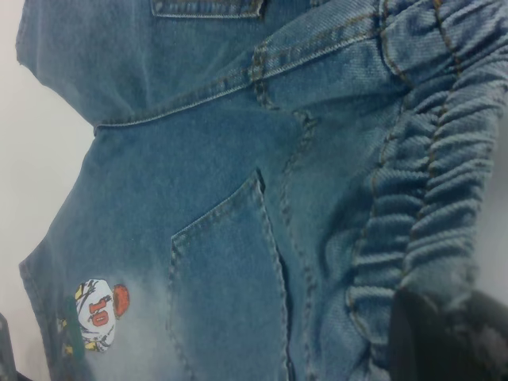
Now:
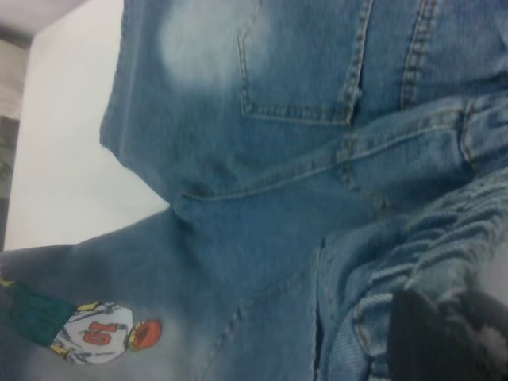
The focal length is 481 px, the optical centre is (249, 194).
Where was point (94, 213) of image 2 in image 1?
[26, 151]
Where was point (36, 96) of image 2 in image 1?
out of view
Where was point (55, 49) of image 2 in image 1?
out of view
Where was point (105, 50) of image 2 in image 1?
out of view
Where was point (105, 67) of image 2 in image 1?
out of view
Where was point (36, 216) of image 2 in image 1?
out of view
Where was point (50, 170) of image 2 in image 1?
out of view
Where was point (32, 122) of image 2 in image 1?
out of view
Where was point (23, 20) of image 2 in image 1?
out of view
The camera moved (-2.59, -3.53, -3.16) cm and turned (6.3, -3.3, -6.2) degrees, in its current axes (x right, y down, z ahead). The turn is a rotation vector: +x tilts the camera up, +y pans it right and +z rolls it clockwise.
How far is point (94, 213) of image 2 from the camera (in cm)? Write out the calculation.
Match in image 1: (26, 151)
Lens distortion: small
Without the rotation = (26, 151) rotated by (-6.3, 3.3, 6.2) degrees = (63, 183)
Parallax in x = 63 - 94 = -31 px
Pixels from centre = 63 - 249 = -186 px
Depth = (focal length * move right - pixels from centre * move ahead) / parallax = (481 * (-2.59) - (-186) * (-3.16)) / (-31) = (-1245.79 - 587.76) / (-31) = -1833.55 / (-31) = 59.1 cm
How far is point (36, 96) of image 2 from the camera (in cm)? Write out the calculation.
Match in image 1: out of view, so can't triangulate
Estimated depth ≈ 82.6 cm
